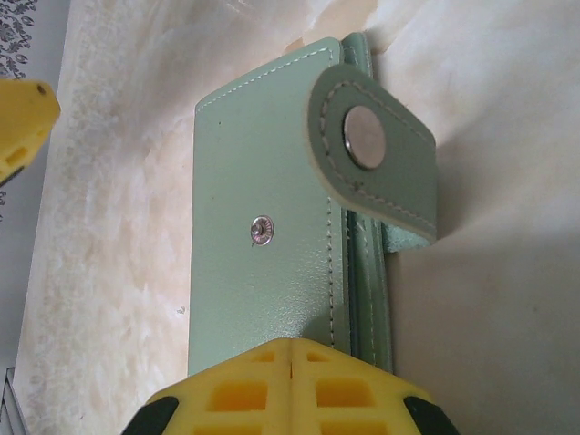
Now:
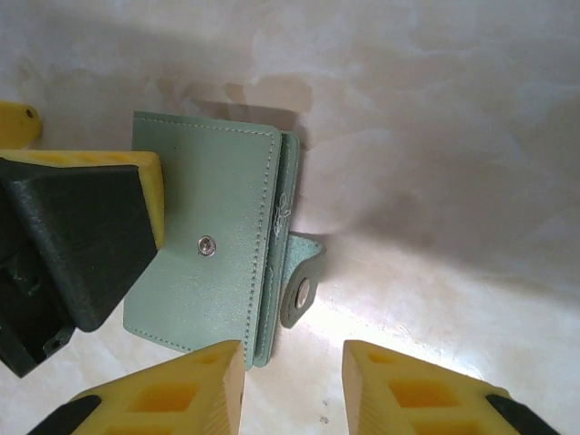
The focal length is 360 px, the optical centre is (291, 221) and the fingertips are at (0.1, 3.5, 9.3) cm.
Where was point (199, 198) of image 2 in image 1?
[251, 168]
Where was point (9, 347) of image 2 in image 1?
out of view
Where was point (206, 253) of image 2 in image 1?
[261, 240]
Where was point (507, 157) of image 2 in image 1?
out of view
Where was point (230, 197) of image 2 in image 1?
[285, 146]
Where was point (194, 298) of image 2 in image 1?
[252, 312]
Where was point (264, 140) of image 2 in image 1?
[320, 59]
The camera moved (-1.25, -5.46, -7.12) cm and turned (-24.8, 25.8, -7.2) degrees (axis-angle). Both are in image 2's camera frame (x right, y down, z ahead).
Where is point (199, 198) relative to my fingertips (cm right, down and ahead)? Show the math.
Match in image 1: (251, 168)
Lens distortion: small
Corrected for the turn = (251, 168) rotated by (24.8, -25.8, 7.2) degrees = (55, -68)
Parallax in y = -68 - 198 = -266 px
Pixels from centre = -68 - 221 = -289 px
Depth = (focal length * move down - pixels from centre * move ahead) / parallax = (360 * (-5.46) - (-289) * (-7.12)) / (-266) = (-1965.6 - 2057.68) / (-266) = -4023.28 / (-266) = 15.1 cm
Right of the camera = (x - centre x) * depth / focal length = (199 - 291) * 15.1 / 360 = -3.9 cm
Down from the camera = (y - centre y) * depth / focal length = (198 - 221) * 15.1 / 360 = -1.0 cm
From the fingertips = (right, down, depth) - fingertips = (-3.9, -1.0, 15.1) - (0.1, 3.5, 9.3) = (-4.0, -4.5, 5.8) cm
Would closing now pinch that exact spot? no
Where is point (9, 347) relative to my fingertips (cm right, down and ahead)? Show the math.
Match in image 1: out of view, so can't triangulate
Depth ~ 10.2 cm
Right of the camera = (x - centre x) * depth / focal length = (9 - 291) * 10.2 / 360 = -8.0 cm
Down from the camera = (y - centre y) * depth / focal length = (347 - 221) * 10.2 / 360 = 3.6 cm
From the fingertips = (right, down, depth) - fingertips = (-8.0, 3.6, 10.2) - (0.1, 3.5, 9.3) = (-8.1, 0.1, 0.9) cm
Would closing now pinch that exact spot? no
